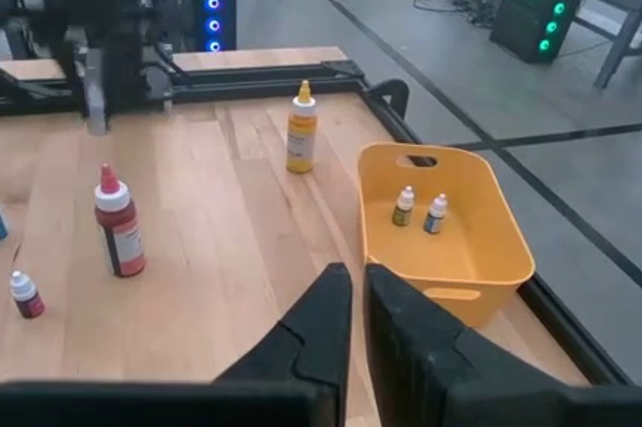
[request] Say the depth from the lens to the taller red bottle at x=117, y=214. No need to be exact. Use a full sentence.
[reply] In camera coordinates, the taller red bottle at x=117, y=214 has a depth of 42 centimetres.
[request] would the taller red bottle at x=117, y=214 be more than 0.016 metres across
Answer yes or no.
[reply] yes
